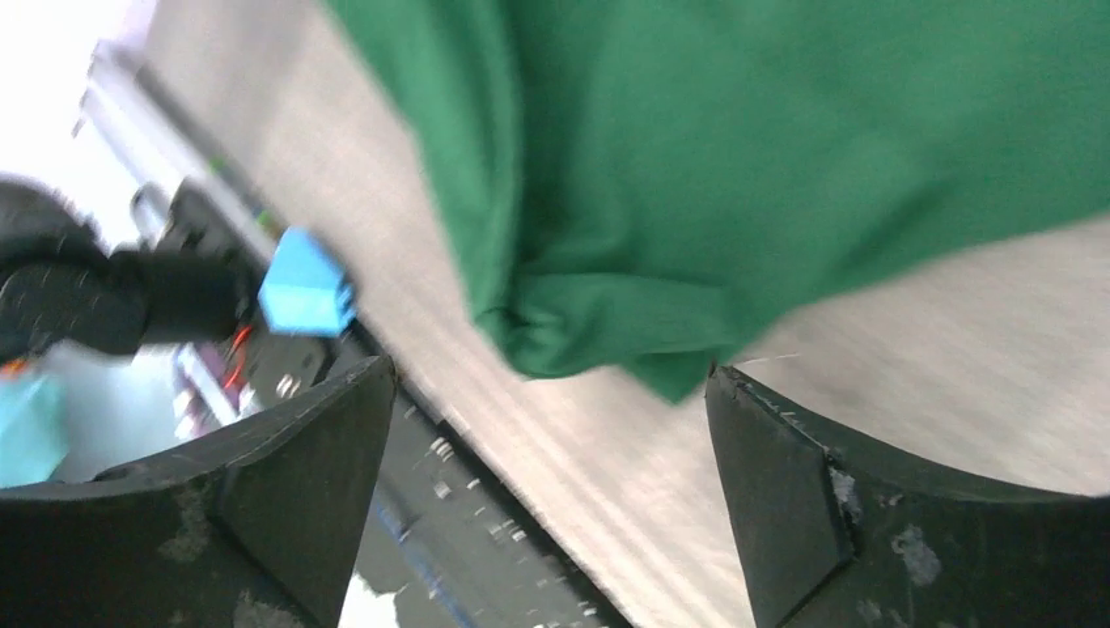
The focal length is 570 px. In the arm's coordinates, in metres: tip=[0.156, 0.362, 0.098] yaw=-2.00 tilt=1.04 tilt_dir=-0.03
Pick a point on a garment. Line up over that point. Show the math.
Garment: pixel (707, 160)
Where the gripper would land: (669, 367)
Gap right in the picture ~ 0.017 m
Gap up in the picture ~ 0.077 m
Picture right, in the arm's axes = (cos(yaw), sin(yaw)) = (cos(-2.00), sin(-2.00)) = (-0.416, -0.909)
Picture up, in the arm's axes = (-sin(yaw), cos(yaw)) = (0.909, -0.416)
Move = gap right * picture right + gap up * picture up = 0.017 * (-0.416, -0.909) + 0.077 * (0.909, -0.416) = (0.063, -0.047) m
Goal = tip + move = (0.156, 0.362) + (0.063, -0.047) = (0.219, 0.315) m
Length of the move = sqrt(0.063**2 + (-0.047)**2) = 0.079 m
Lined up before moving (within 0.02 m)? 0.079 >= 0.02, so no
